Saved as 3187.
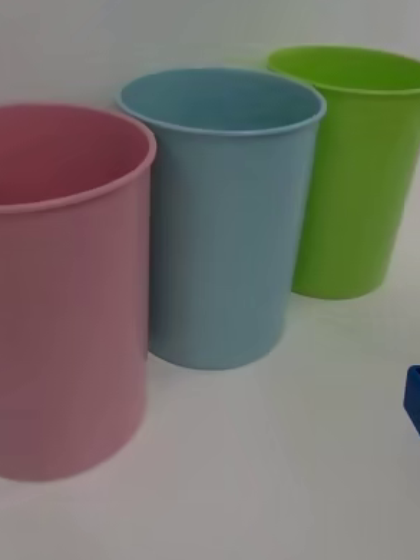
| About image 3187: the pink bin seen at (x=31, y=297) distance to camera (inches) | 12 |
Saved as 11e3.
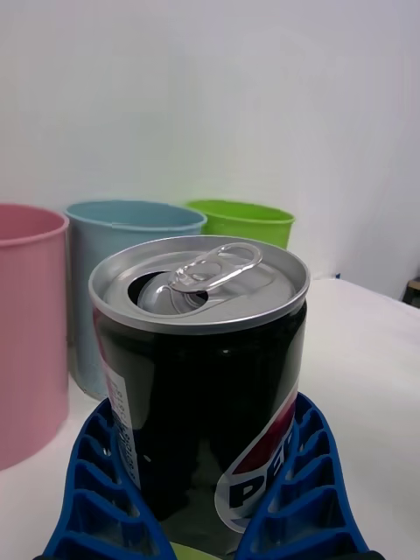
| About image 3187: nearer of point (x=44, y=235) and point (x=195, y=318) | point (x=44, y=235) |
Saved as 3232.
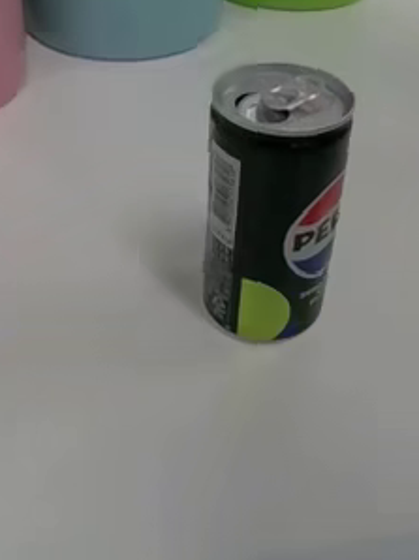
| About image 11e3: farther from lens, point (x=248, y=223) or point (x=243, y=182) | point (x=243, y=182) |
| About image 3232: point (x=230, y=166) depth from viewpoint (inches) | 10 |
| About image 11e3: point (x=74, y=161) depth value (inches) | 17 |
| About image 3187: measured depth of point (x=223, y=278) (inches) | 18 |
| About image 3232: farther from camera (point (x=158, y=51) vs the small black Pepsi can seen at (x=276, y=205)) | point (x=158, y=51) |
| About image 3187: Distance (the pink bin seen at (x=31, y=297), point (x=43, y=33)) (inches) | 9 |
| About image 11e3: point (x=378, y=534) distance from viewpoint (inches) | 12 |
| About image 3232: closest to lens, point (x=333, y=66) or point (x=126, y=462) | point (x=126, y=462) |
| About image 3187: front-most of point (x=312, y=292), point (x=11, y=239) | point (x=11, y=239) |
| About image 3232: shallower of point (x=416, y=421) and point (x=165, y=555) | point (x=165, y=555) |
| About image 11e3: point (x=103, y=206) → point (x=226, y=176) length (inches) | 9 |
